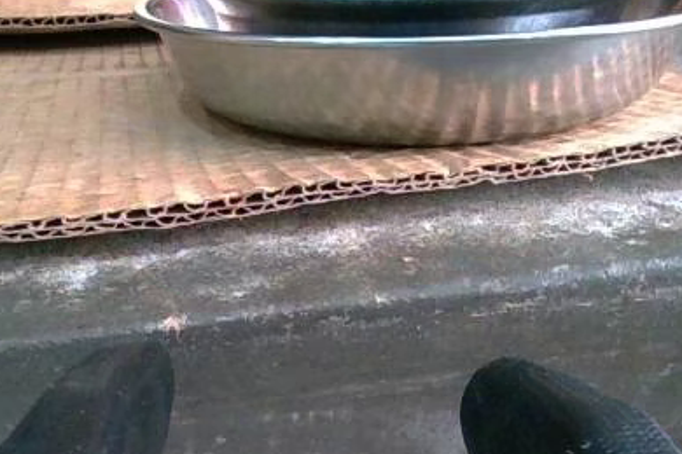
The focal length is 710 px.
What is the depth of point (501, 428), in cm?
9.1
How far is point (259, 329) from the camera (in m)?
0.130
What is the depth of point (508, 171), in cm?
15.5
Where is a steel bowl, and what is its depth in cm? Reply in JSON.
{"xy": [390, 86], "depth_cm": 16.2}
